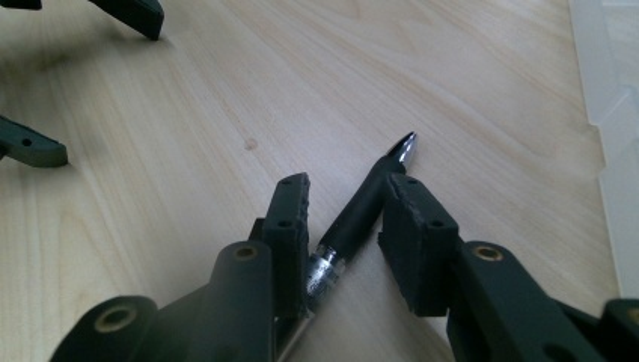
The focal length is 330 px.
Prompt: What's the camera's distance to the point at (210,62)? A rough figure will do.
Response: 17 centimetres.

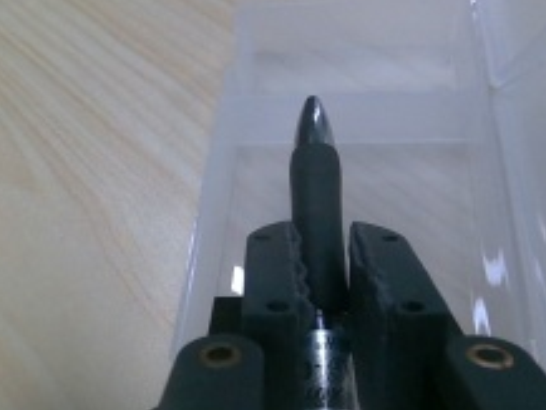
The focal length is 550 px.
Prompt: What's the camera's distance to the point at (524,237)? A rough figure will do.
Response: 14 centimetres.

